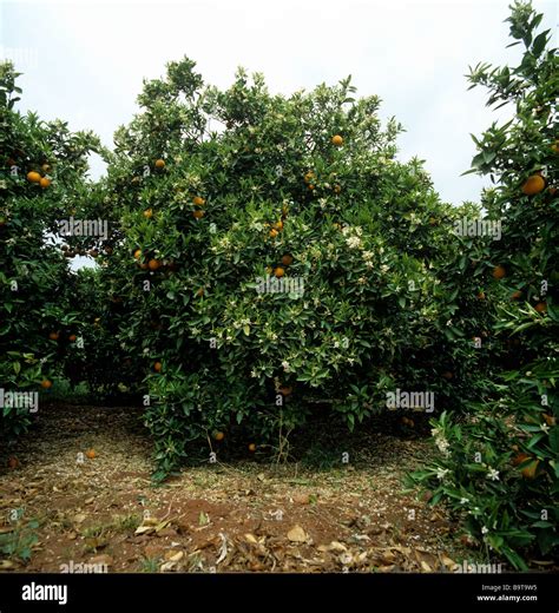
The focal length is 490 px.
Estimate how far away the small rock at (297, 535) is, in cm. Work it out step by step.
Endpoints: (286, 535), (308, 535)
Physical size ≈ 14.5 cm
Size in the image = 308 − 286 = 22 px
Distance = focal length × physical size ÷ size in the image = 490 × 14.5 ÷ 22 = 323.0 cm
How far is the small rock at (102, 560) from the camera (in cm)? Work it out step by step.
Endpoints: (90, 558), (112, 562)
Physical size ≈ 14.4 cm
Size in the image = √((112 − 90)² + (562 − 558)²) = 22 px
Distance = focal length × physical size ÷ size in the image = 490 × 14.4 ÷ 22 = 320.7 cm
